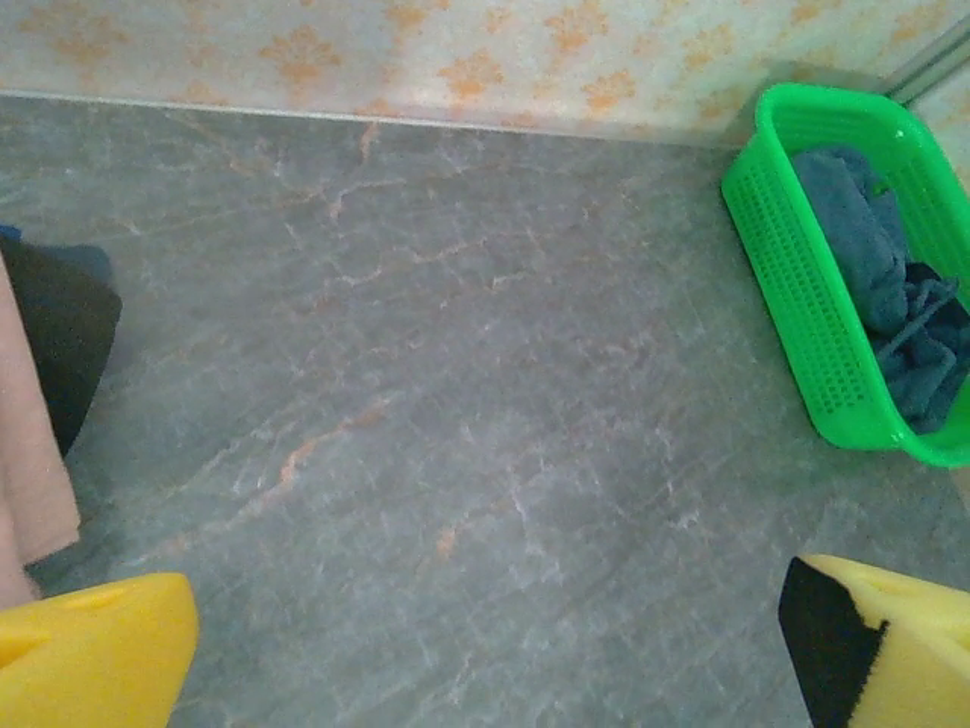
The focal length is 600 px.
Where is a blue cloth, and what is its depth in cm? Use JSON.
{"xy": [914, 317], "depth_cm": 57.1}
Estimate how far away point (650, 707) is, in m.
0.412
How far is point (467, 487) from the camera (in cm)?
41.7
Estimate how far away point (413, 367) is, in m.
0.432
